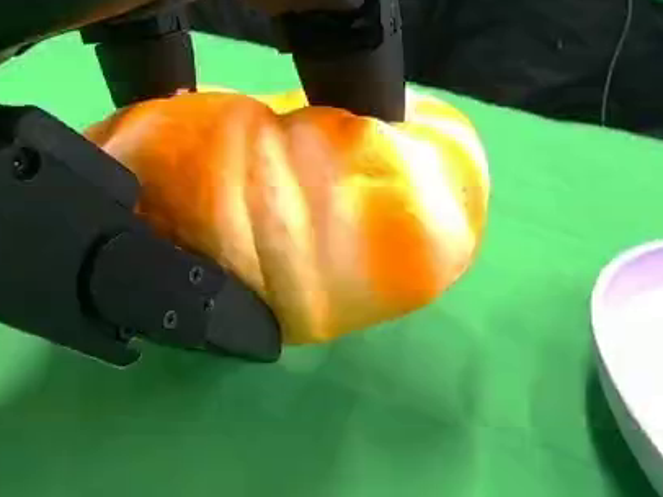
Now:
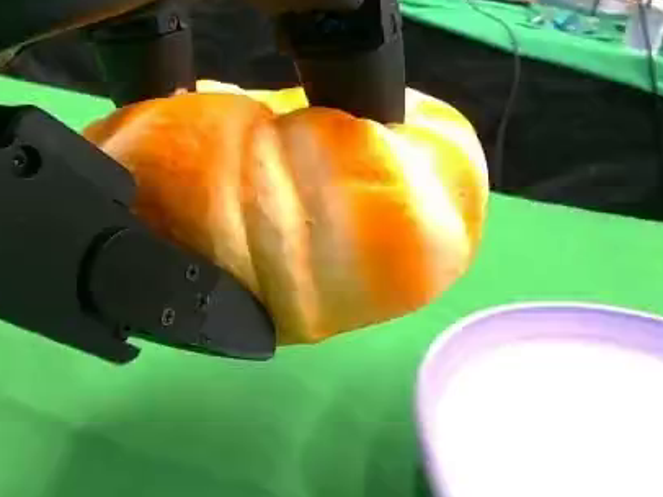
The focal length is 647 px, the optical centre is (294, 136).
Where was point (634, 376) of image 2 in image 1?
out of view
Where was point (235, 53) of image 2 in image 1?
out of view
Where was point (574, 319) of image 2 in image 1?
out of view
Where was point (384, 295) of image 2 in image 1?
moved
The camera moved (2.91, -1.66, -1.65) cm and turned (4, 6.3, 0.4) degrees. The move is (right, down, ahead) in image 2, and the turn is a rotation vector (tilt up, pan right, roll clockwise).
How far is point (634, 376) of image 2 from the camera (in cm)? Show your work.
Same point in image 1: out of view, so can't triangulate
Depth ≈ 25.5 cm
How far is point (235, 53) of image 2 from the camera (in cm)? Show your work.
Same point in image 1: out of view, so can't triangulate
Depth ≈ 94.4 cm
